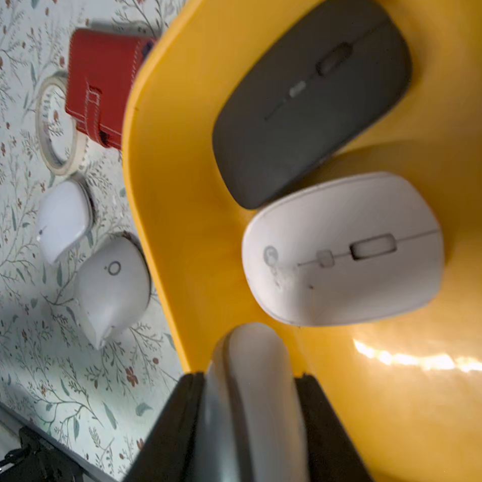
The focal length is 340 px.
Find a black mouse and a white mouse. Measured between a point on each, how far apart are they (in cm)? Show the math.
Black mouse: pixel (332, 75), depth ≈ 14.0 cm
White mouse: pixel (342, 248), depth ≈ 13.9 cm
Gap across the image ≈ 6.7 cm
Depth gap = 14.0 - 13.9 = 0.1 cm
Straight-line distance = √(gap across the image² + depth gap²) = √(6.7² + 0.1²) = 6.7 cm
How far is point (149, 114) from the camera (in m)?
0.164
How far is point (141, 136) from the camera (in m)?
0.166
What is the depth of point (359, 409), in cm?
17.2
